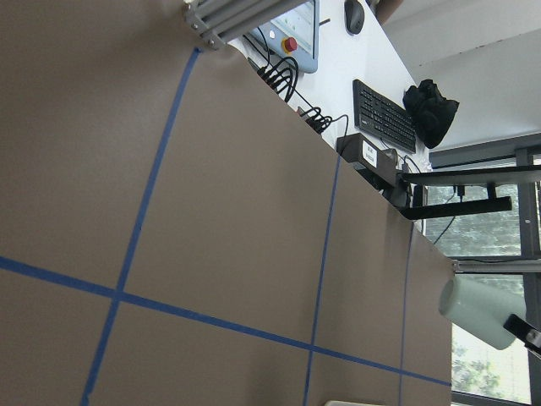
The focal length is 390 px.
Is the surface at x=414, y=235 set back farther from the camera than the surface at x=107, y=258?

yes

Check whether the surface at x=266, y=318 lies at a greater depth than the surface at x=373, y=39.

no

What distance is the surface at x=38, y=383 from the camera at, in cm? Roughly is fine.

about 37 centimeters

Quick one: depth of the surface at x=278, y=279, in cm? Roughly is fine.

about 66 centimeters

